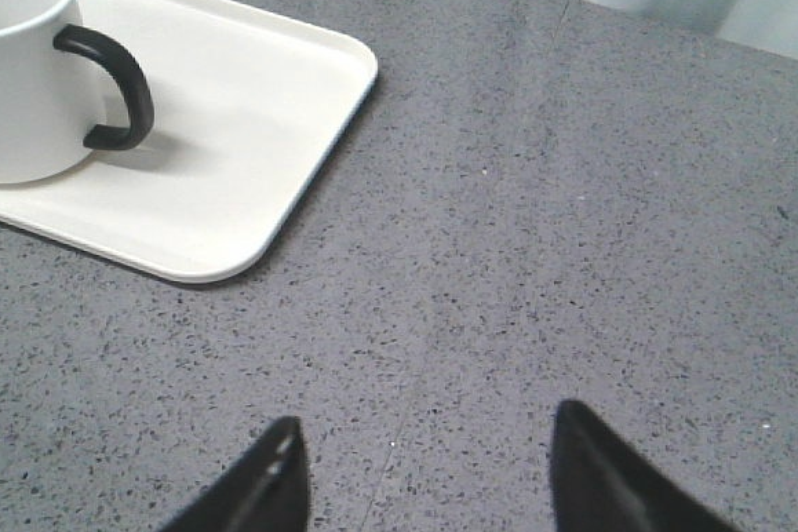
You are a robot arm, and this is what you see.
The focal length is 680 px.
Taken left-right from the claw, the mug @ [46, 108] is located 7.2in to the left.
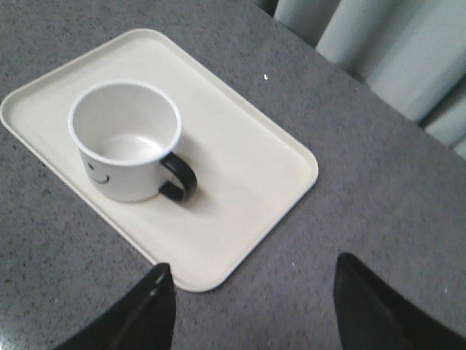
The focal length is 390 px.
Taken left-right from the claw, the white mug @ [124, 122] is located 5.5in to the left.
